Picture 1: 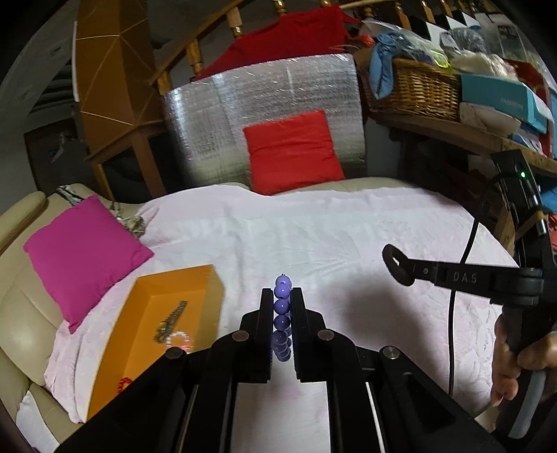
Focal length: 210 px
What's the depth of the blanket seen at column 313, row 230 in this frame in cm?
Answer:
52.0
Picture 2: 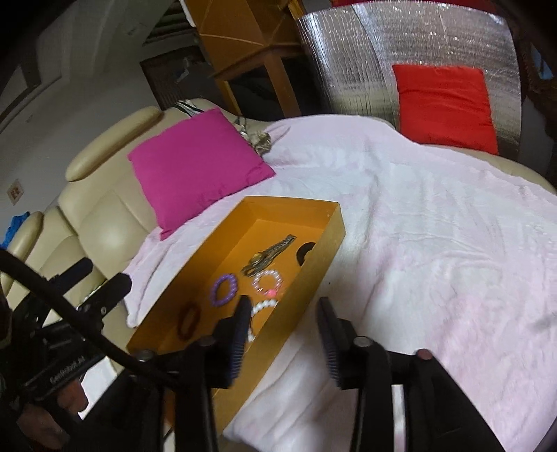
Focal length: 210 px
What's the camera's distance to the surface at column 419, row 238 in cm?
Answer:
27.4
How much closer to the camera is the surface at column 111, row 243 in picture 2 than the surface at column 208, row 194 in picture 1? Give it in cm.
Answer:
19.6
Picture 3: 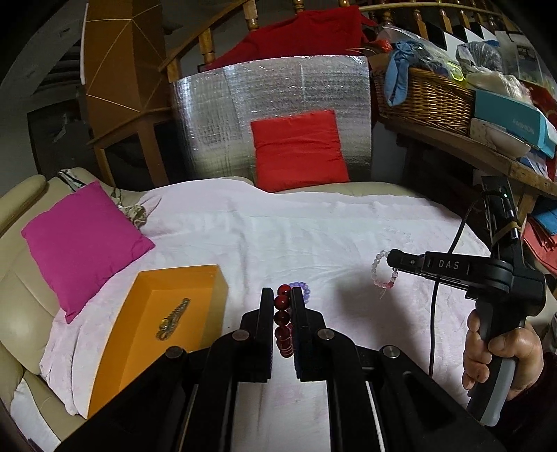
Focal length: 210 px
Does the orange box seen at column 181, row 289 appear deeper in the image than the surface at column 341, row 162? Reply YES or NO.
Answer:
NO.
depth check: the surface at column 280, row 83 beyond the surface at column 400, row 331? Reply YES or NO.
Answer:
YES.
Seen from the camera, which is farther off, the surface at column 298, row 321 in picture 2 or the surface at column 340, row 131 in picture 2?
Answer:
surface at column 340, row 131 in picture 2
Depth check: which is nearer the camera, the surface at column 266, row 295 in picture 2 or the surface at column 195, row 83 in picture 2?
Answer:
surface at column 266, row 295 in picture 2
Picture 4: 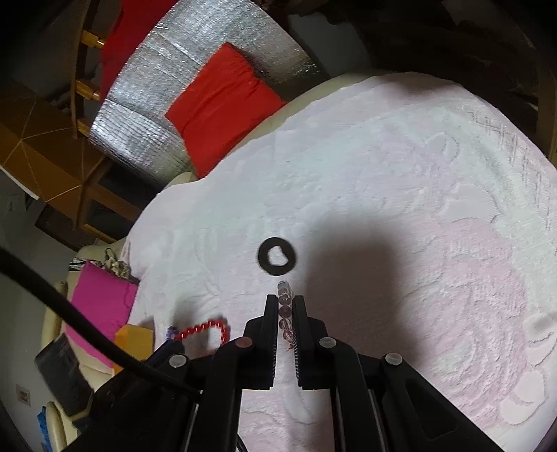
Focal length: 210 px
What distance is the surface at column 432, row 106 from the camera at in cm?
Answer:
17.6
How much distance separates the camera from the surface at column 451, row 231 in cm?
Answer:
12.8
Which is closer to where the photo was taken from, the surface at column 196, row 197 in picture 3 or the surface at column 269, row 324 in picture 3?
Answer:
surface at column 269, row 324 in picture 3
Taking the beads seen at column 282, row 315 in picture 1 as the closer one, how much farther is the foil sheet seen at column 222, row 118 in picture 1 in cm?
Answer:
83.0
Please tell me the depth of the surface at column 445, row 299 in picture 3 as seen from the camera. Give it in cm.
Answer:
30.3
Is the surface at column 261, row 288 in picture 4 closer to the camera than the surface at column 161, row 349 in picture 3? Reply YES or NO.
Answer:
YES.
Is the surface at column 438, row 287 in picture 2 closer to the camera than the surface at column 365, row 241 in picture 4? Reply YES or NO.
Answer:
NO.
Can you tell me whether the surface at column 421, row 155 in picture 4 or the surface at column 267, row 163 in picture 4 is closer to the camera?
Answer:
surface at column 421, row 155 in picture 4
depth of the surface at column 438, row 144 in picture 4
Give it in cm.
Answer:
15.8
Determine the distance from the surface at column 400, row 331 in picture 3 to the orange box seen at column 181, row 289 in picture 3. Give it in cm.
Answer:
43.1
